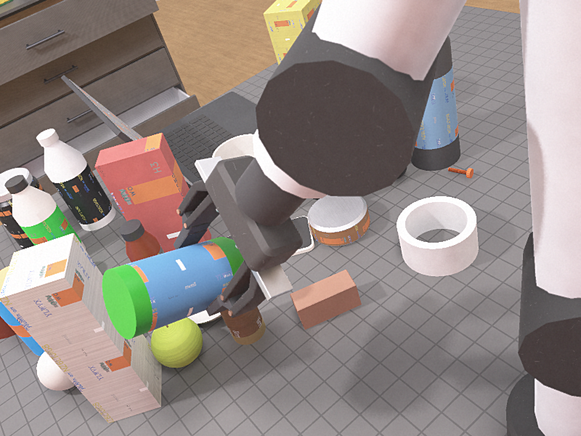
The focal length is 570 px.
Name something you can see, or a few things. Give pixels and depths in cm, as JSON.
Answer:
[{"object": "bolt", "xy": [468, 172], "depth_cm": 81.5}, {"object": "box", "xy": [147, 186], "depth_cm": 76.8}, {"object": "can", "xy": [338, 219], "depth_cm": 77.6}, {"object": "bottle", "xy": [75, 182], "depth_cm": 92.0}]

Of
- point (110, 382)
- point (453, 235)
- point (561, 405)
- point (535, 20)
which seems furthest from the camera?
point (453, 235)

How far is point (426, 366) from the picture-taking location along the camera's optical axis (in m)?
0.610

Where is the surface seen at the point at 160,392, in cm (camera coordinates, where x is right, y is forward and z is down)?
(-15.4, 67.5, 20.8)

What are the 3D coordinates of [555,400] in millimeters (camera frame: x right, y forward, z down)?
(206, 441, 142)

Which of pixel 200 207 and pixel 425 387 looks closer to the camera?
pixel 200 207

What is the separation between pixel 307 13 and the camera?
0.956 meters

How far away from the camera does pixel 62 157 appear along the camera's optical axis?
0.900m

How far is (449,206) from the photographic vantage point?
72.8 centimetres

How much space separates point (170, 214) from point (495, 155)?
48.5 cm

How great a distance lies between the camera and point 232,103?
117.9 centimetres

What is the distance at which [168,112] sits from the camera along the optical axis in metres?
2.139

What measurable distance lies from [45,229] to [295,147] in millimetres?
667

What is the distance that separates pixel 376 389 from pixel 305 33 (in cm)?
41.1

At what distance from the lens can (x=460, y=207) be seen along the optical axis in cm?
71.1

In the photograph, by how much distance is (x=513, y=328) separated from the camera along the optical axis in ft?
2.026

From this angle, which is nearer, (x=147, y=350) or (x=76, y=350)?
(x=76, y=350)

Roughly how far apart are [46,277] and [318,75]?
0.365 metres
